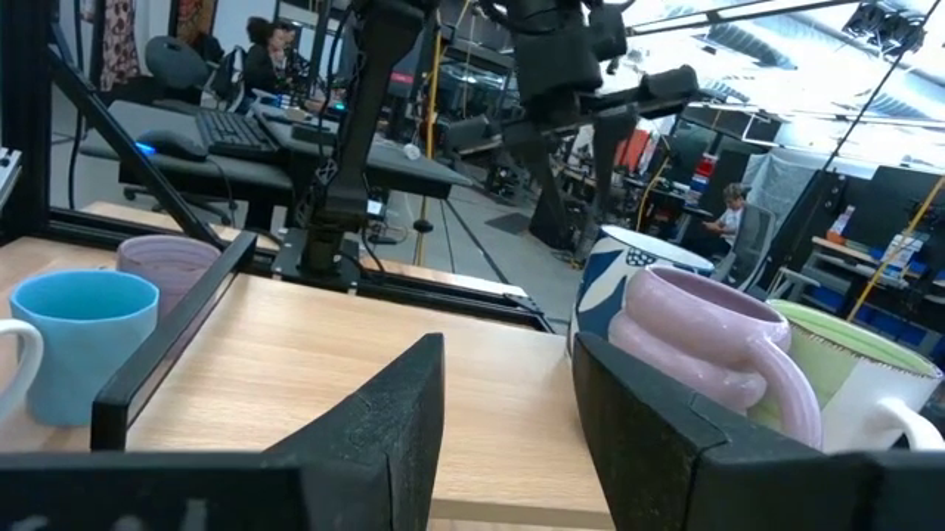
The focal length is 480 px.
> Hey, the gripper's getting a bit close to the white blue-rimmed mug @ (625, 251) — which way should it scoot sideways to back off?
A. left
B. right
A. left
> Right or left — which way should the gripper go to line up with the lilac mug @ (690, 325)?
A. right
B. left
A. right
